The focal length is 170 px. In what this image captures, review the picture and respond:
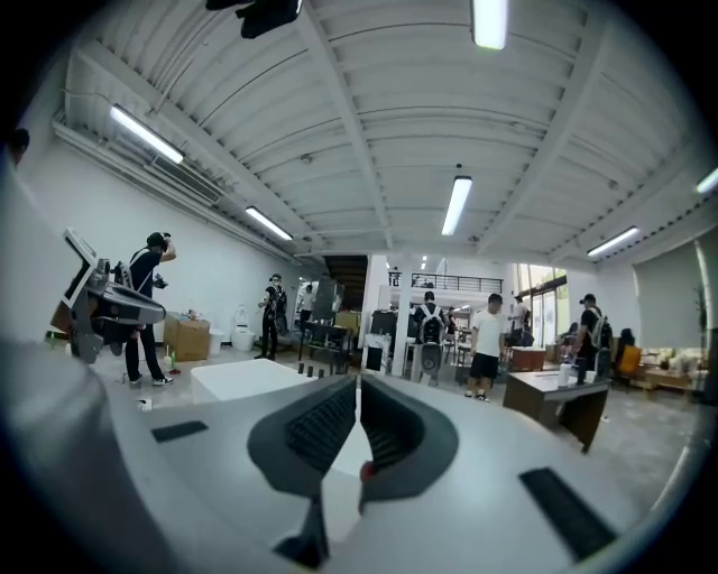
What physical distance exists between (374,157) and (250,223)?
284.5cm

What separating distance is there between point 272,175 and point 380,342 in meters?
3.055

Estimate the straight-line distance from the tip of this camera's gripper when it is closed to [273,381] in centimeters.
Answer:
132.4

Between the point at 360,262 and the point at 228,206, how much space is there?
10.119 ft

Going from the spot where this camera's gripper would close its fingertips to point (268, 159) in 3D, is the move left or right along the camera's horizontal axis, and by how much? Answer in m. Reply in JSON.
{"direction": "left", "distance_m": 1.111}

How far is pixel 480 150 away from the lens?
3.808 feet

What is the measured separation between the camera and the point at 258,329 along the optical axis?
12.181ft

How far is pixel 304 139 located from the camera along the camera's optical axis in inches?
53.45

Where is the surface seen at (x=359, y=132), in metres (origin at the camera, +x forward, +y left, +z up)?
(1.185, 0.015, 1.383)

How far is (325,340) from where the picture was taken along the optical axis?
3.476m

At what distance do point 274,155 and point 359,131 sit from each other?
1077mm

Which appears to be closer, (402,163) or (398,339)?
(402,163)

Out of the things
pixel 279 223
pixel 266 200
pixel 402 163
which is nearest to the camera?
pixel 402 163

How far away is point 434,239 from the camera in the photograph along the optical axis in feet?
10.309

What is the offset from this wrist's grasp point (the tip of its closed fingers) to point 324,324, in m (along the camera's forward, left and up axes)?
(3.429, 0.774, -0.717)

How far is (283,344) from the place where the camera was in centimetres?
378.4

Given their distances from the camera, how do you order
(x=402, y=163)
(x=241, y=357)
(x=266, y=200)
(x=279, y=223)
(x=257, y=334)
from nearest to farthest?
(x=402, y=163)
(x=266, y=200)
(x=241, y=357)
(x=279, y=223)
(x=257, y=334)

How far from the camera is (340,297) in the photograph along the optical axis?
4192mm

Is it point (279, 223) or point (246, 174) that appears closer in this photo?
point (246, 174)

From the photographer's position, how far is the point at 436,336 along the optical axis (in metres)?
2.218

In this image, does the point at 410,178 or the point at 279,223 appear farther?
the point at 279,223

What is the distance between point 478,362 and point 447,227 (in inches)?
74.80

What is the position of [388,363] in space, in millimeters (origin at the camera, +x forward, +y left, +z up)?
(2968, -510, -1396)

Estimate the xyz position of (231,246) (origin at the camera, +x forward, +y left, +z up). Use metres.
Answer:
(2.983, 2.711, 0.895)

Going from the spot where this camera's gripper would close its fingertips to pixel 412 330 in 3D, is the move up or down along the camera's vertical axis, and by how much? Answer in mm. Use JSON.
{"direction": "down", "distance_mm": 772}

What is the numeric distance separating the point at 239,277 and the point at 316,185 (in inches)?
103.06

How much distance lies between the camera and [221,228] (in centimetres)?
264.5
